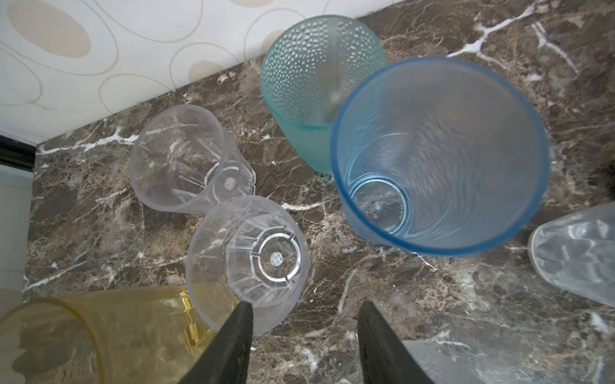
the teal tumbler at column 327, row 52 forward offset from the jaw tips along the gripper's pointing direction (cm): 11
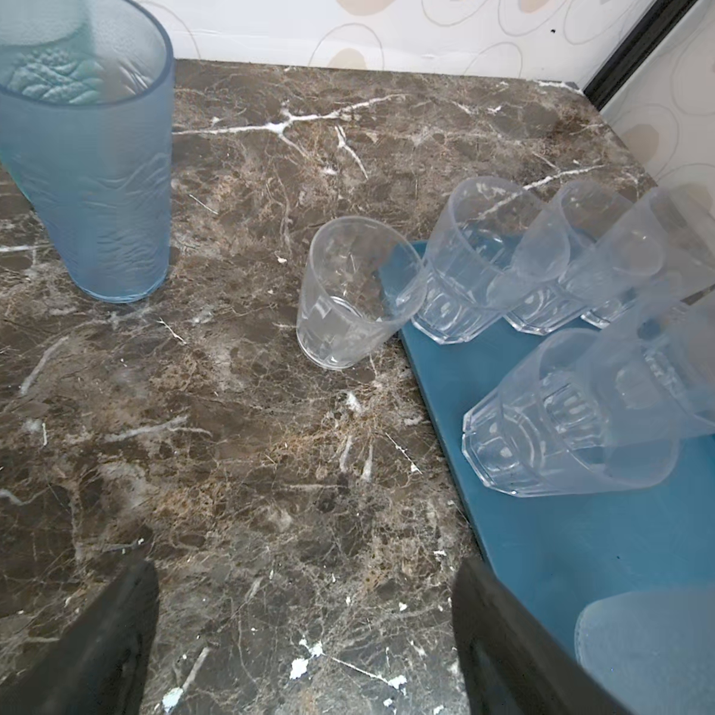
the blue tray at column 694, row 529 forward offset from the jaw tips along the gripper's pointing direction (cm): 15
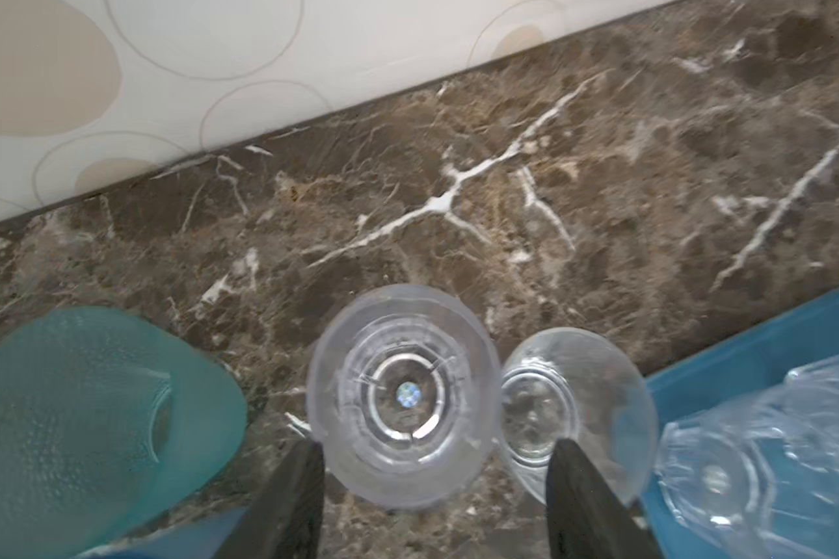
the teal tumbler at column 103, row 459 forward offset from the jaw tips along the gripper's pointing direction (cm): 4
